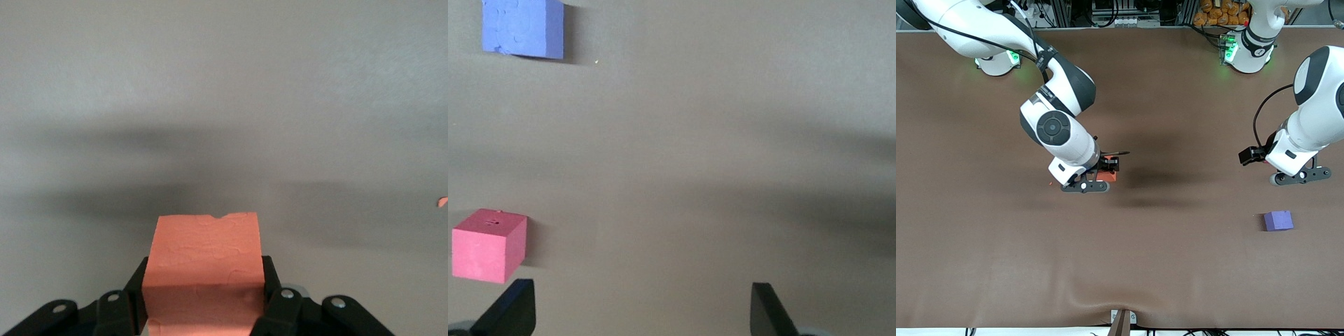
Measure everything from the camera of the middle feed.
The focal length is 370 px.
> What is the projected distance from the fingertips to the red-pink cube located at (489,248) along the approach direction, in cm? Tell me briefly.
23.4 centimeters along the approach axis.
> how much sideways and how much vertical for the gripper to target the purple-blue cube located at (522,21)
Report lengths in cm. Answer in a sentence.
The offset is 12.5 centimeters to the left and 18.1 centimeters up.
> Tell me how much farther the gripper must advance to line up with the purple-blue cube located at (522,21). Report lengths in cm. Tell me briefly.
The purple-blue cube located at (522,21): 19.3 centimeters.
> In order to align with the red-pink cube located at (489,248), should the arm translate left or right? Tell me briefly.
Left, judging by the image.
